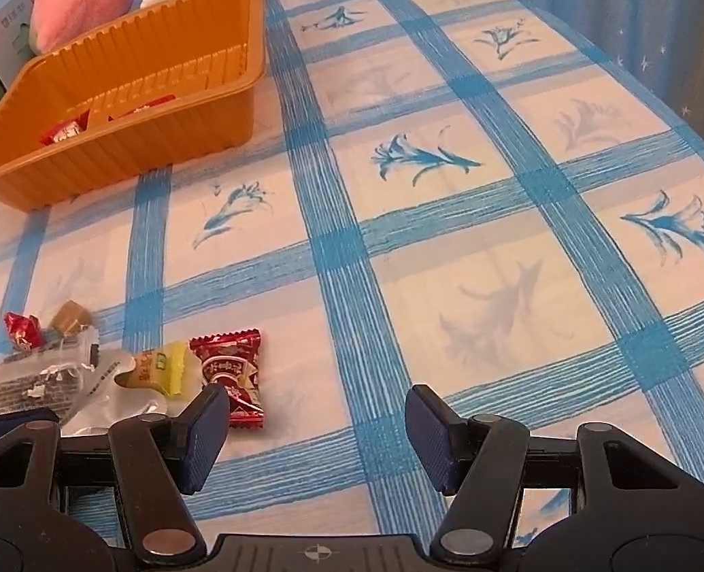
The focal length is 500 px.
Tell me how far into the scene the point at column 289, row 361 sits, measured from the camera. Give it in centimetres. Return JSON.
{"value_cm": 23.7}
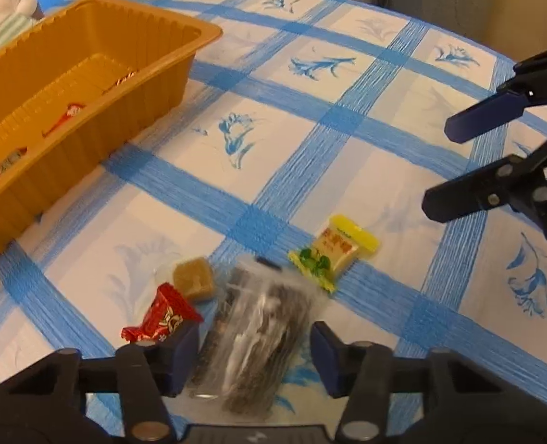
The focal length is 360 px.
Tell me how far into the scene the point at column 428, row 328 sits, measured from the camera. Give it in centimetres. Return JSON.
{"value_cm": 17.4}
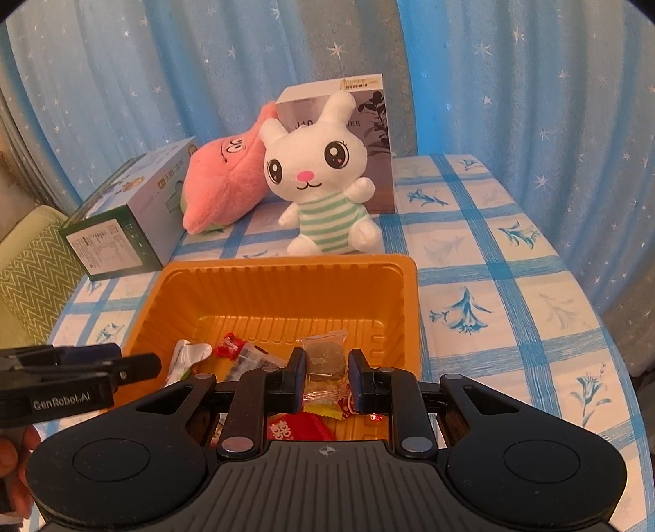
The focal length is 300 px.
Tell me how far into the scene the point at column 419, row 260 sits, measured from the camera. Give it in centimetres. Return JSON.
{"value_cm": 35.4}
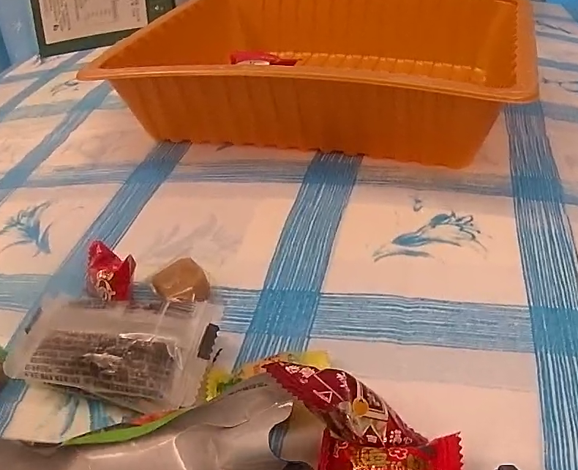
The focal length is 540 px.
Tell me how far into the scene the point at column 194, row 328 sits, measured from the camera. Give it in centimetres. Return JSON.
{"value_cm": 20.2}
